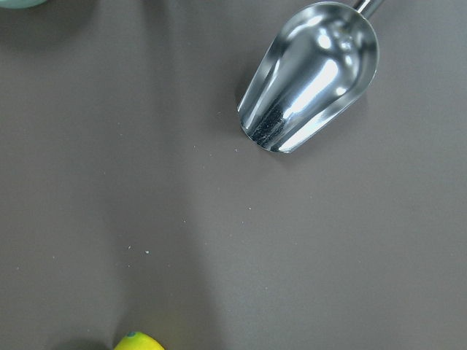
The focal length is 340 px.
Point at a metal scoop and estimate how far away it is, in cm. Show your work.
Location: (310, 76)
Edges: (273, 39), (357, 99)
Size in the image = sqrt((357 - 273)**2 + (99 - 39)**2) = 103 px
Real size ~ 10.0 cm
Depth = focal length * real size / size in the image = 340 * 10.0 / 103 = 33.0 cm
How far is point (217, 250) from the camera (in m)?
0.362
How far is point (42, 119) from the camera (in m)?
0.357
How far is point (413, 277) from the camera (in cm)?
36.2
